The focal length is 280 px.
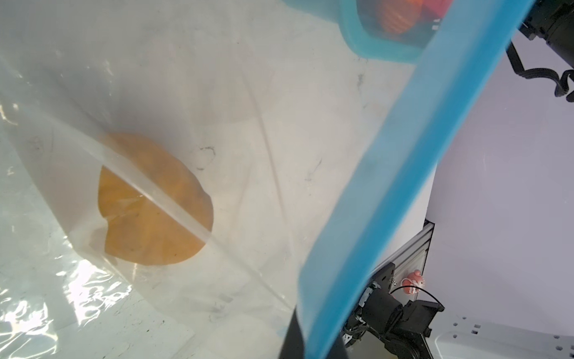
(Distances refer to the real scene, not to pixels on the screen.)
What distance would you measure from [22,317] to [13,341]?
1.5 cm

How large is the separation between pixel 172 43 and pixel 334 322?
19.1 centimetres

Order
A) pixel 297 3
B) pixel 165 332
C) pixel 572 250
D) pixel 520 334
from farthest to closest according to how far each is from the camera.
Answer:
pixel 572 250, pixel 520 334, pixel 165 332, pixel 297 3

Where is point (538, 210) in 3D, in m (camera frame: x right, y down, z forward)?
(0.536, 0.061, 0.548)

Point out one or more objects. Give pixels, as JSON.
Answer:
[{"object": "light-blue zipper", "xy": [421, 136]}, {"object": "yellow-orange fruit", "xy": [150, 209]}]

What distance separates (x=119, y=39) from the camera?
0.17m

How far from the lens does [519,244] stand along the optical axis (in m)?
0.59

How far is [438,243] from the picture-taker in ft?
2.41

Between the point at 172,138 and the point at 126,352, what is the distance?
16.7cm

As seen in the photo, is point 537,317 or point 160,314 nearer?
point 160,314

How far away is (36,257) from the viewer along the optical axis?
18.9 centimetres

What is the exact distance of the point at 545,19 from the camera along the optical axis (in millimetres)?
182

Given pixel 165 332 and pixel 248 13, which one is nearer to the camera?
pixel 248 13

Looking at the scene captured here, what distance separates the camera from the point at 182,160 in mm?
225

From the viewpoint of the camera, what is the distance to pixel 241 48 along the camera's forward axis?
225 millimetres

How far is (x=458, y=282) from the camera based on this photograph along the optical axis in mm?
720

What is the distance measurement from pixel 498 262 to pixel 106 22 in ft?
2.66

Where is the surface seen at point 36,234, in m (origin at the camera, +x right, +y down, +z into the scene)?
(-0.146, 0.029, 0.185)
